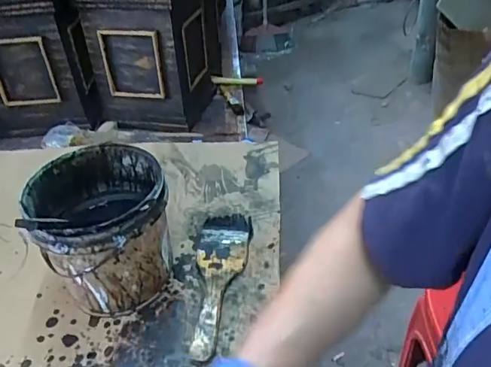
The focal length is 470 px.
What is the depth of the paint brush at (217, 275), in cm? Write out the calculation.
Edge pixels: (226, 215), (207, 362)
Physical span across the line of sight ≈ 21.2 cm
Span in the image = √((226 − 207)² + (362 − 215)²) = 148 px
Depth = focal length × physical span / span in the image = 470 × 21.2 / 148 = 67.3 cm
